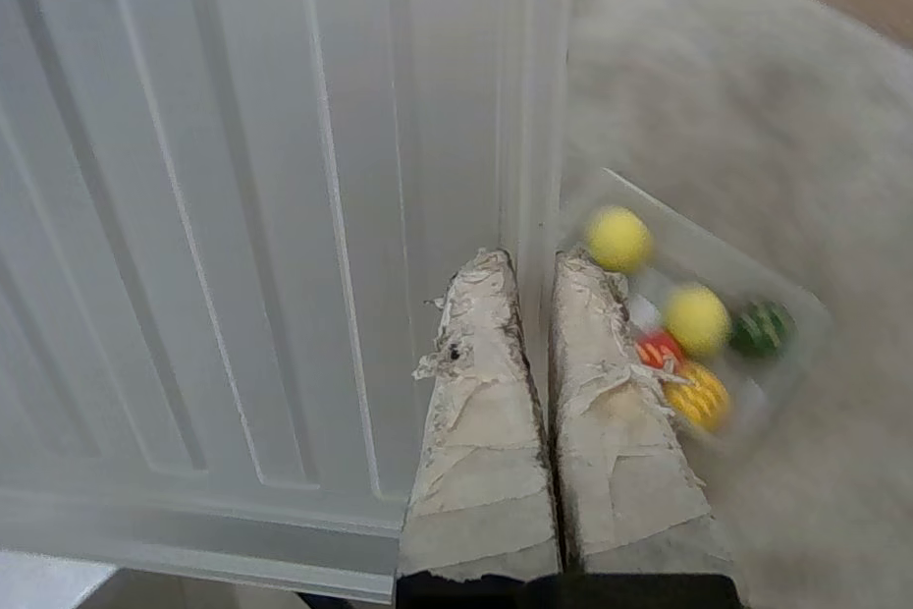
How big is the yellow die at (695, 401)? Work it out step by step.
True size ≈ 4.9 cm
Edge pixels: (682, 415), (718, 379)
Size in the image = √((718 − 682)² + (415 − 379)²) = 51 px
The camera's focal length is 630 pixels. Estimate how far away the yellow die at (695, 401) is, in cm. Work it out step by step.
Depth = focal length × true size / size in the image = 630 × 4.9 / 51 = 60.5 cm
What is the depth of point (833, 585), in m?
0.597
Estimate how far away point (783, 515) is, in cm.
62.1
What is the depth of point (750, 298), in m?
0.677
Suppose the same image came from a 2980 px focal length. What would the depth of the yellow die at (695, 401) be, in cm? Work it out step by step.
Depth = focal length × true size / size in the image = 2980 × 4.9 / 51 = 286.3 cm
